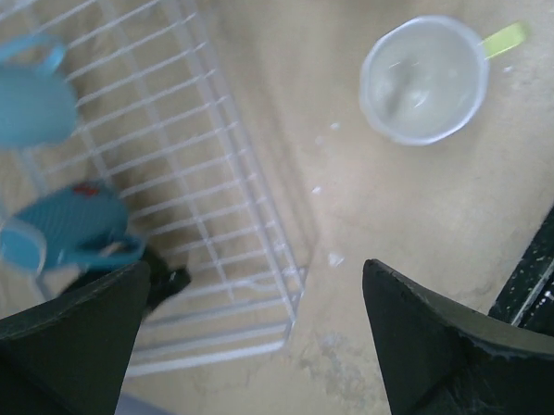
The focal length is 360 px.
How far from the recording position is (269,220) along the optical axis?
42.4 cm

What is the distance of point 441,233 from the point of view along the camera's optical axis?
0.39m

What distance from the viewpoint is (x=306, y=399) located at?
0.49m

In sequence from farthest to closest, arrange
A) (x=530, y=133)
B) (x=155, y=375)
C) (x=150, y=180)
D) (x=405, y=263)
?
(x=155, y=375), (x=150, y=180), (x=405, y=263), (x=530, y=133)

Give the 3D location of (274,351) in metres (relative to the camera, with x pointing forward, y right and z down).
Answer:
(0.475, -0.003, 0.191)

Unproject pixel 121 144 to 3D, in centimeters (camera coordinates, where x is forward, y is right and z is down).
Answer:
(43.2, -18.7, -7.5)

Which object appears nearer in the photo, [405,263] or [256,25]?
[256,25]

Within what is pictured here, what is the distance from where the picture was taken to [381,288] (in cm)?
12.4

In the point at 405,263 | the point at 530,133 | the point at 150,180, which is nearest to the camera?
the point at 530,133

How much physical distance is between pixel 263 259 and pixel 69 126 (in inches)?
10.21

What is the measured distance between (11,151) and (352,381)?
1.766ft

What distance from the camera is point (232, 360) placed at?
495 mm

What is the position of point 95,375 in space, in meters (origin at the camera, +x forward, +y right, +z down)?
(0.102, -0.052, 0.048)

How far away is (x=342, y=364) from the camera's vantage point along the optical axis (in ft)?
1.51

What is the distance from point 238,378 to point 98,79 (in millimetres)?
427

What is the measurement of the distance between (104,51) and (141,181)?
5.97 inches

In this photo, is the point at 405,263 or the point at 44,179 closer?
the point at 405,263

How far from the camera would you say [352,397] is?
1.552 ft

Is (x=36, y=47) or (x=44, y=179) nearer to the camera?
(x=36, y=47)

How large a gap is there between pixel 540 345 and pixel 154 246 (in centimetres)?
45.3

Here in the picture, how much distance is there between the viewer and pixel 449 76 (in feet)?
1.12

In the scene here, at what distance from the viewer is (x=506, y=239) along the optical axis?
14.77 inches

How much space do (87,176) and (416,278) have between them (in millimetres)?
419
